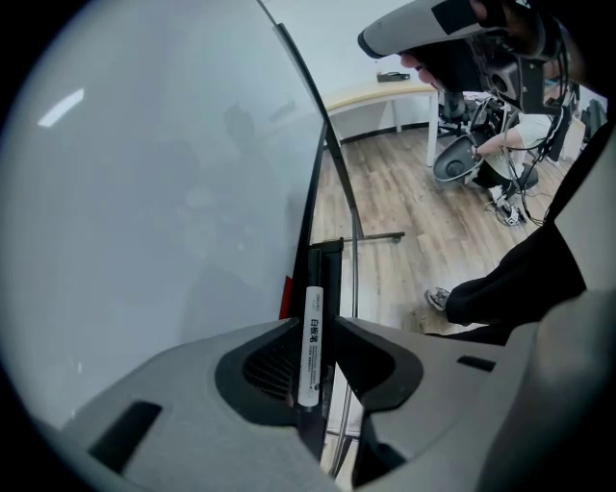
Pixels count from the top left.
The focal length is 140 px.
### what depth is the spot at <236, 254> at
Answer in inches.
Roughly 3.4 inches.

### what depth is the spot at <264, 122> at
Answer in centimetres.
The camera is 11.5 centimetres from the spot at <264, 122>.

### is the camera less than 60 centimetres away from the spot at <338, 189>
No.

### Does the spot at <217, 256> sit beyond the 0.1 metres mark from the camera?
No.

